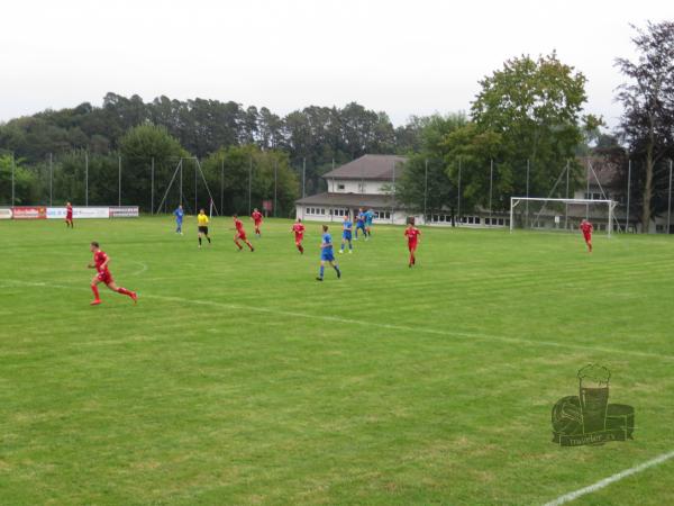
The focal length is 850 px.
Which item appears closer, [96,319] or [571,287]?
[96,319]

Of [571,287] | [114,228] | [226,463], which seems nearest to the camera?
[226,463]

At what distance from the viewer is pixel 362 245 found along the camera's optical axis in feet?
150

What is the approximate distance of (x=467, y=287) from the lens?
26.2 m

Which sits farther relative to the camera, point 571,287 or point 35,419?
point 571,287

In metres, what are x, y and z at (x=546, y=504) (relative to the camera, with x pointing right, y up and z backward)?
(2.06, -2.47, -8.30)

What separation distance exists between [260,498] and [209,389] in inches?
176

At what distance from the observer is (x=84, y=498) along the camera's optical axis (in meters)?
8.34

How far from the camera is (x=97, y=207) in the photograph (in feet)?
253

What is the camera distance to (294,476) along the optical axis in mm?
9039

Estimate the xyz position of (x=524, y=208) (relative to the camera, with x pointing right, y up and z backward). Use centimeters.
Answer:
(1683, 399, -7606)

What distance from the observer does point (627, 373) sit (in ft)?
46.3

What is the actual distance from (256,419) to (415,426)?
2.08 meters

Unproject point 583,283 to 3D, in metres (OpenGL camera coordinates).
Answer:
(8.13, -1.02, -27.86)

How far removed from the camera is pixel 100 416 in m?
11.2

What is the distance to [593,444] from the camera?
404 inches

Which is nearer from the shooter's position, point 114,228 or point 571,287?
point 571,287

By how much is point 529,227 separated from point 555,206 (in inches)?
114

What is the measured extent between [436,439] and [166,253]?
1132 inches

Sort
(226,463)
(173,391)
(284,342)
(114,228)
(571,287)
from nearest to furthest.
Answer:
(226,463), (173,391), (284,342), (571,287), (114,228)

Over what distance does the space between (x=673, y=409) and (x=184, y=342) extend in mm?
8945

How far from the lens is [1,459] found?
9.44 m

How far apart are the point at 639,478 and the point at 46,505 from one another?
6114 mm
